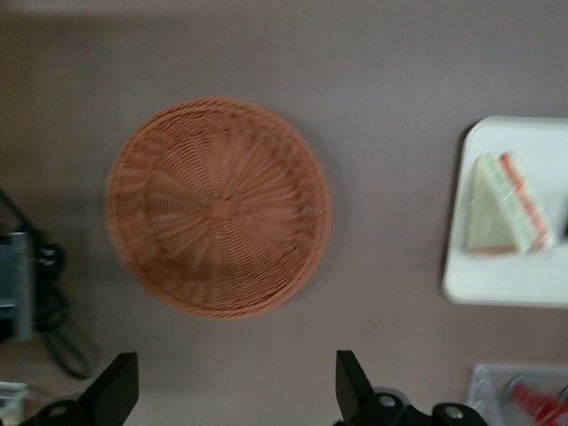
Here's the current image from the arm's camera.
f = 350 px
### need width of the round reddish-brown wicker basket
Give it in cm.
roughly 29.1 cm

